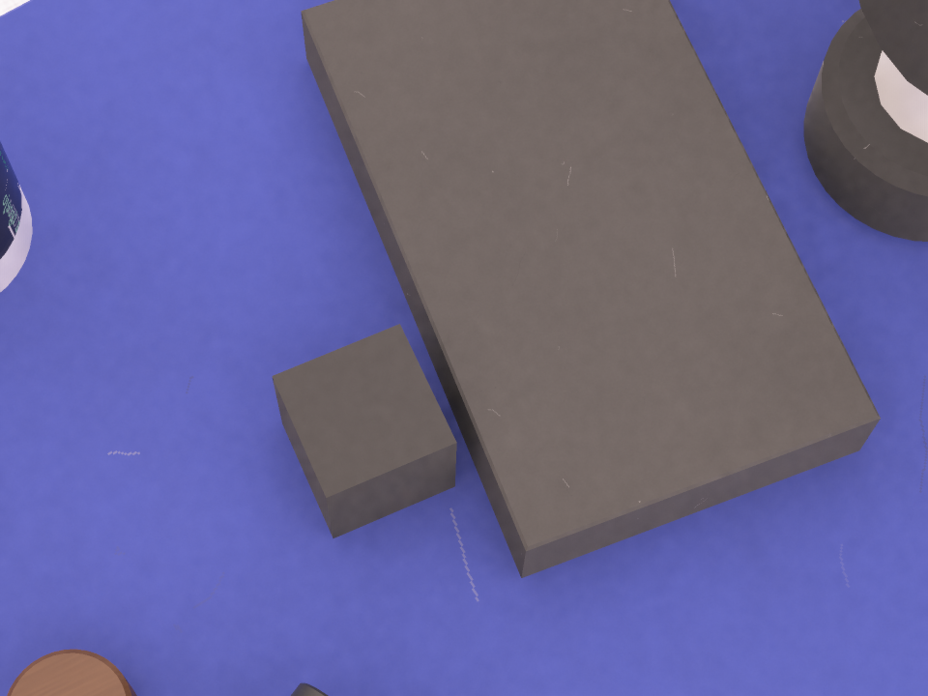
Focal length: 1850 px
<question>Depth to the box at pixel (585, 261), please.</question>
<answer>About 50.5 centimetres.</answer>
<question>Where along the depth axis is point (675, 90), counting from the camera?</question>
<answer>The depth is 52.6 centimetres.</answer>
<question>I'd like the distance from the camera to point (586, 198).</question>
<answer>Close to 51.2 centimetres.</answer>
